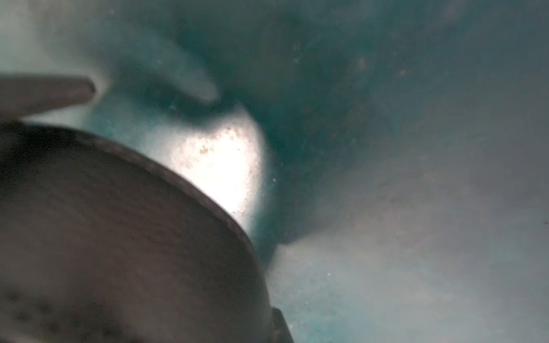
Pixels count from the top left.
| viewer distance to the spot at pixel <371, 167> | 10 cm |
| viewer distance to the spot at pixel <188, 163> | 11 cm |
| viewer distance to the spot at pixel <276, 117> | 10 cm |
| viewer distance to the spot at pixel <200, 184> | 11 cm |
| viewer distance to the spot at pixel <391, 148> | 10 cm |
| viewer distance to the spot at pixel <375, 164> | 10 cm |
